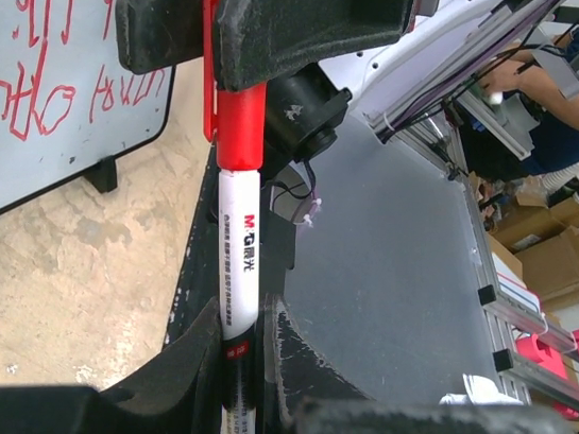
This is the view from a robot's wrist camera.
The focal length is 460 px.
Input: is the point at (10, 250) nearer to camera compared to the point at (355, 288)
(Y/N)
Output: Y
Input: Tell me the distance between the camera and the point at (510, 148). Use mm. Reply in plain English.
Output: From the lens, the point at (510, 148) is about 1376 mm away.
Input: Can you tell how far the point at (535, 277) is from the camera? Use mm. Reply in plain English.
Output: The point at (535, 277) has a depth from the camera of 2424 mm.
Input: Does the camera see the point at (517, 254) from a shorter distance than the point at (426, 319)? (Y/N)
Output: N
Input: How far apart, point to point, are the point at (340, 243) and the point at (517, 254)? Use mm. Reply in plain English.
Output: From the point at (340, 243) to the point at (517, 254) it is 2326 mm.
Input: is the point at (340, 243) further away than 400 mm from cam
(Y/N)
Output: Y
